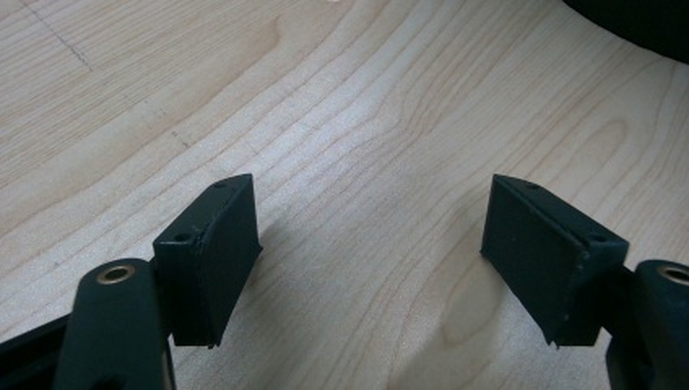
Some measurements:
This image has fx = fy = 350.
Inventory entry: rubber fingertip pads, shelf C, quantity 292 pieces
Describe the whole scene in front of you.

My two dark gripper fingers are spread open above a pale surface with a wood-grain pattern. There is nothing between them, and part of a black object with a curved edge shows in the top right corner.

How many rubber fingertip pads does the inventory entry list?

The entry lists 292 pieces.

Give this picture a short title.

Open gripper over pale wood-grain surface

How much distance lies between the spot at [460, 303] and the point seen at [632, 20], point to point?

Approx. 0.140 m

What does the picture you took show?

It shows two dark gripper jaws held apart over a light wood-patterned surface, with part of something black at the upper right.

